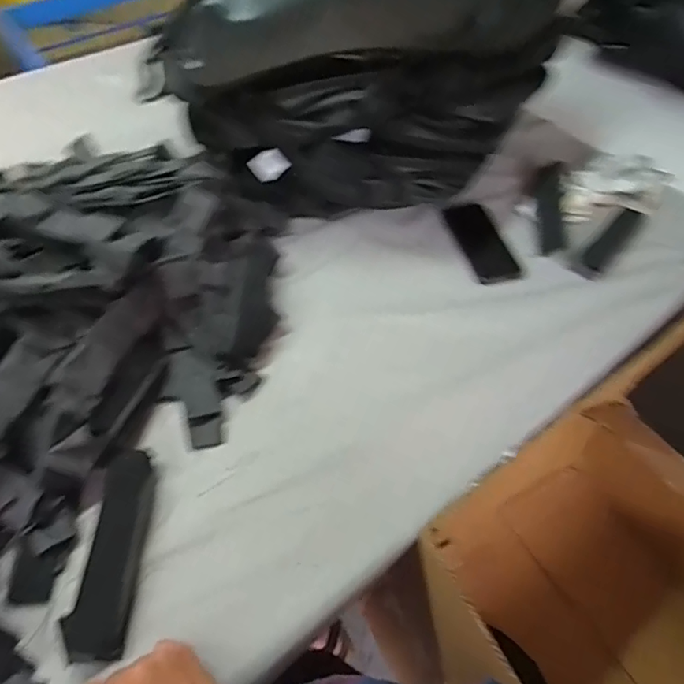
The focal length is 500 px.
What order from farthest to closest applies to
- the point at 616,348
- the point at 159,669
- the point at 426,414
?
the point at 616,348 → the point at 426,414 → the point at 159,669

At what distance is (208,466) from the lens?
22.19 inches

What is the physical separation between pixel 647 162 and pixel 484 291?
1.458 ft

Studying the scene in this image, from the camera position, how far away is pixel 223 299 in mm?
642

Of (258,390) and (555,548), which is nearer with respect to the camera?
(258,390)

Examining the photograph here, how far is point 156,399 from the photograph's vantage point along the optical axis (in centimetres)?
59.8

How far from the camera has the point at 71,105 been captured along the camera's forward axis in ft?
3.212

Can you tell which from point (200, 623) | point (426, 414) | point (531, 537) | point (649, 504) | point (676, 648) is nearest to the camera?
point (200, 623)

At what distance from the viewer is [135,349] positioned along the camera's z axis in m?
0.586

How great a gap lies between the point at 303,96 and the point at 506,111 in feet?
1.037

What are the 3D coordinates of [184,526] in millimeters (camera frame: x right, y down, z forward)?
(-164, 191, 525)

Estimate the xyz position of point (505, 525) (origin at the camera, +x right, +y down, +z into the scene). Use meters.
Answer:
(0.326, 0.366, 1.007)

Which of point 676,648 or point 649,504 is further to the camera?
point 649,504

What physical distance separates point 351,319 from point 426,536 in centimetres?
28.6

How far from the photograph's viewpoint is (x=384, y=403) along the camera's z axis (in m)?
0.597

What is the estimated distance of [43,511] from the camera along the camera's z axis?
19.54 inches

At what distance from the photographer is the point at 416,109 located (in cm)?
72.5

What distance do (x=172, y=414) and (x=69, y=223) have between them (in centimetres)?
29.9

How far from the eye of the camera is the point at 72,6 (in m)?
1.674

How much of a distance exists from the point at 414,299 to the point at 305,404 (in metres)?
0.211

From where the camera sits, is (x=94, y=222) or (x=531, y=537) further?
(x=531, y=537)

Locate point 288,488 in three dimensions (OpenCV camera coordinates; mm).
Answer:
(-59, 160, 553)

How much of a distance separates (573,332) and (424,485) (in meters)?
0.305
